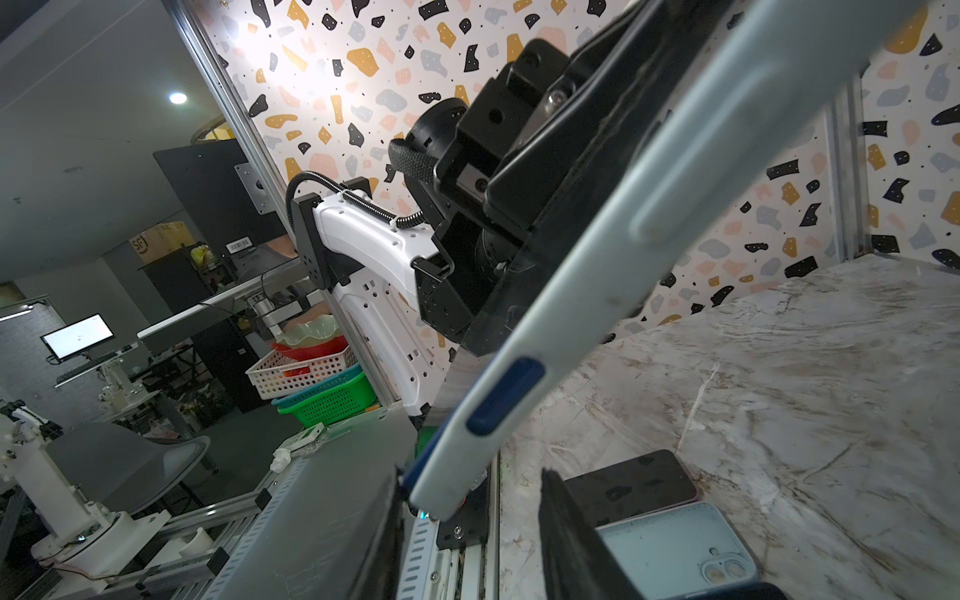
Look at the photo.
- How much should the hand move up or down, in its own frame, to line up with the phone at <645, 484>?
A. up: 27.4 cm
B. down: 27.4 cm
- B.
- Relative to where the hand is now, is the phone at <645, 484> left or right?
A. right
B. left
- A.
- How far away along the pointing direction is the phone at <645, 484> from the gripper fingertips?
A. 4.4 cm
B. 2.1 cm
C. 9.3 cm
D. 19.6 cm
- D.
